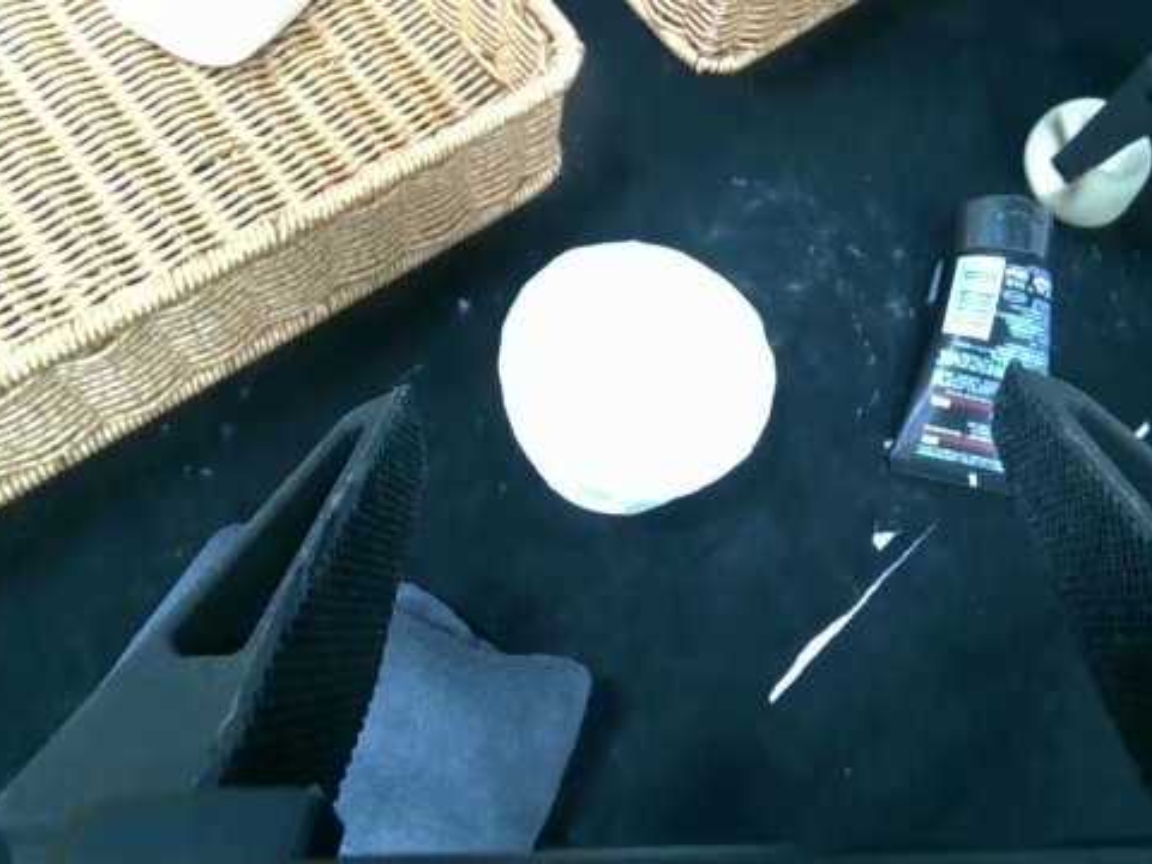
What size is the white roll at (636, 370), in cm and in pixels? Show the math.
Physical size ≈ 10.4 cm
Endpoints: (507, 414), (762, 329)
Apparent size = √((762 - 507)² + (414 - 329)²) = 269 px
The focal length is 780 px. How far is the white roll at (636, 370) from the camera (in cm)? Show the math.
Depth = focal length · physical size / apparent size = 780 · 10.4 / 269 = 30.2 cm
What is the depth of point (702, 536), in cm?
31.0
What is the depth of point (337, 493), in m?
0.092
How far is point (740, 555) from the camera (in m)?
0.311
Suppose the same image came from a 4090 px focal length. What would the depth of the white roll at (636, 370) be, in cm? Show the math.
Depth = focal length · physical size / apparent size = 4090 · 10.4 / 269 = 158.1 cm
